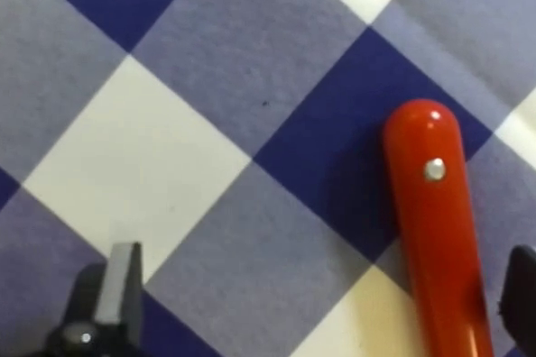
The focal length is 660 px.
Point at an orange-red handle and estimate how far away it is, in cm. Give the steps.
Pixel: (422, 131)
Opposite edges: (406, 263), (477, 251)
Size in pixels = √((477 - 406)² + (263 - 251)²) = 72 px
Actual size ≈ 1.6 cm
Depth = focal length · actual size / size in pixels = 660 · 1.6 / 72 = 14.7 cm
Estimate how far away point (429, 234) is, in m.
0.152
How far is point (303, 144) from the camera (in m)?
0.164
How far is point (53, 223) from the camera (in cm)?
16.9
